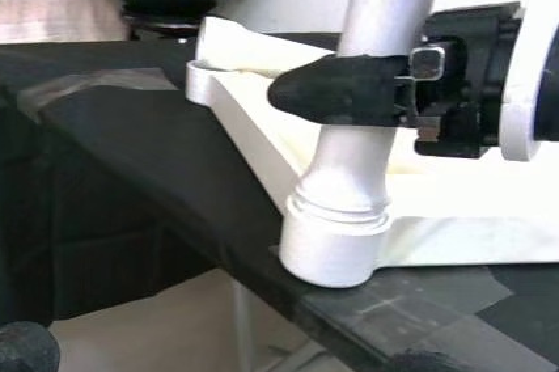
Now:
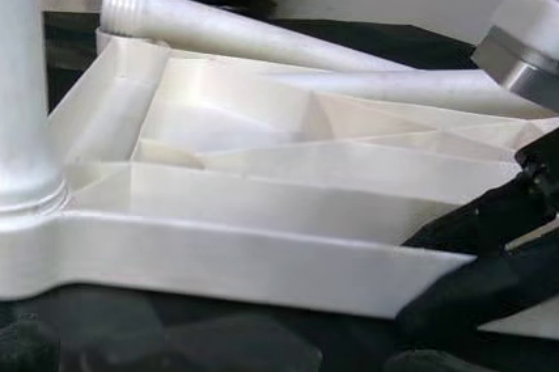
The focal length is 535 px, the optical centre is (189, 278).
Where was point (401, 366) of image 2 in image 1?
on the gripper
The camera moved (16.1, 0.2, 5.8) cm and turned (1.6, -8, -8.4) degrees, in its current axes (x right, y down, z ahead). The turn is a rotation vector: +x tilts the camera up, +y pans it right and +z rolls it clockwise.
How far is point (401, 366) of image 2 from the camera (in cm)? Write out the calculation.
In image 1: it moves with the camera, so can't triangulate
Estimated depth ≈ 9.7 cm
